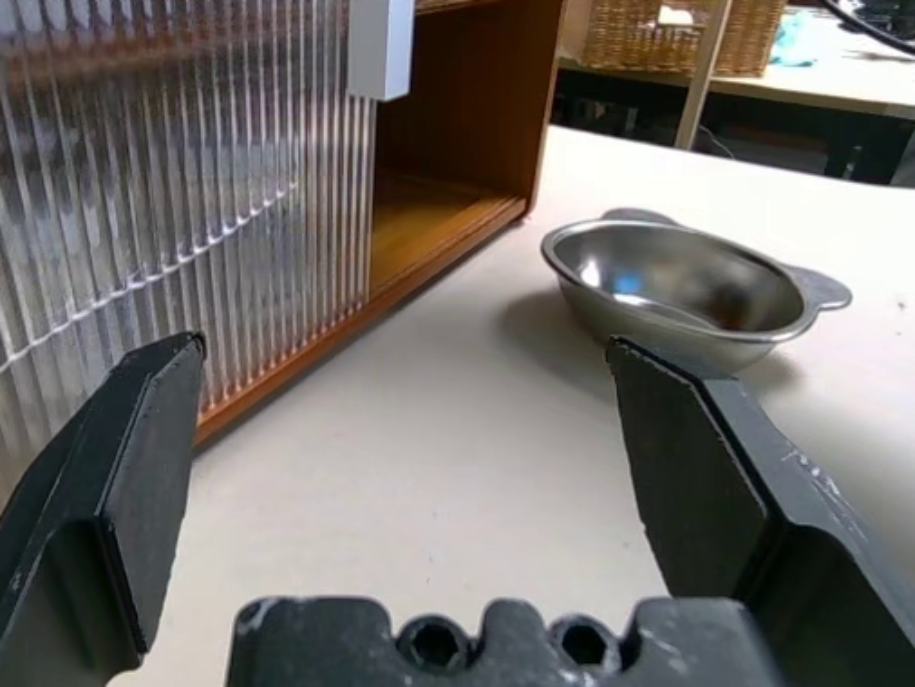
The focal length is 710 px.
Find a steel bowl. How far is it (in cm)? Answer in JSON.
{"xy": [669, 284], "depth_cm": 41.9}
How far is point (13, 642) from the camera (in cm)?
6.1
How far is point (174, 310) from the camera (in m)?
0.260
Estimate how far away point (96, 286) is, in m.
0.231
